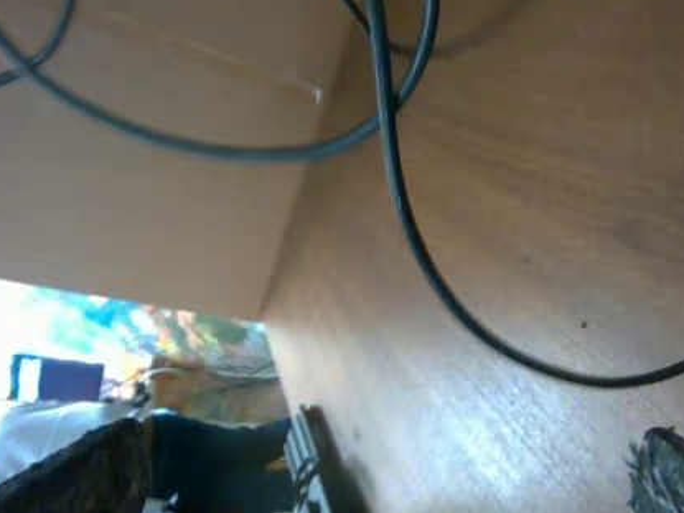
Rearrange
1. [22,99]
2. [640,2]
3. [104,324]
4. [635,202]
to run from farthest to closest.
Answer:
[104,324], [22,99], [640,2], [635,202]

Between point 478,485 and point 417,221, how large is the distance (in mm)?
236

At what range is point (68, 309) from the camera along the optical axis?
2419 mm

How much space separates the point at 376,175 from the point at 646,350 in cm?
39.4

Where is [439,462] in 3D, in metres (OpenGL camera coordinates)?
(0.072, -0.151, -0.387)

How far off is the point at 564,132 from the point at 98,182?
0.698 metres

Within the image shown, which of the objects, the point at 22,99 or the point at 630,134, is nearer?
the point at 630,134

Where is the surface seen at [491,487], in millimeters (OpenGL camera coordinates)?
(95, -146, -330)

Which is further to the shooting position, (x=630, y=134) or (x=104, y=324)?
(x=104, y=324)

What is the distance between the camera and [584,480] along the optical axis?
0.267m

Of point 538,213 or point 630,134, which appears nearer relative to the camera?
point 630,134

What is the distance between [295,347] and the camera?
0.739 m

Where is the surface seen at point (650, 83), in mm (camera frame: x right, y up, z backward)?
(169, 95, -276)

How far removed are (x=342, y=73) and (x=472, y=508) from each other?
64.4 centimetres

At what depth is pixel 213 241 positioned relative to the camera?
89.9 cm

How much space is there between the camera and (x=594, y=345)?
27.8 cm

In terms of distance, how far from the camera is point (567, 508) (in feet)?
0.893

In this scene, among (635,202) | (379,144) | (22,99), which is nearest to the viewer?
(635,202)

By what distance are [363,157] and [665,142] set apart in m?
0.418

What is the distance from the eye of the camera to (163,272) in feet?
2.949

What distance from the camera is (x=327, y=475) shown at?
1.720 ft

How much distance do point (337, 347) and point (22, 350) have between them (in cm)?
226.3

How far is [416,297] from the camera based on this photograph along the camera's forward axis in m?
0.466
